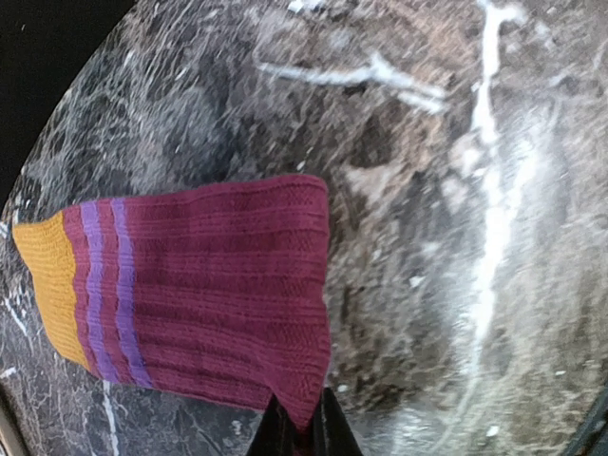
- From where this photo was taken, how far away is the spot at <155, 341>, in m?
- 0.113 m
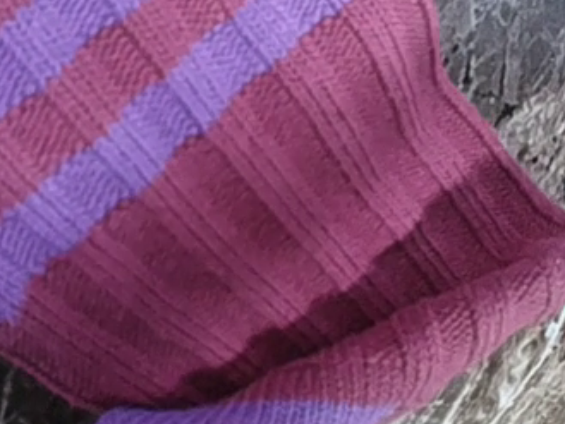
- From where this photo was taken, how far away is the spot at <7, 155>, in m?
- 0.063 m
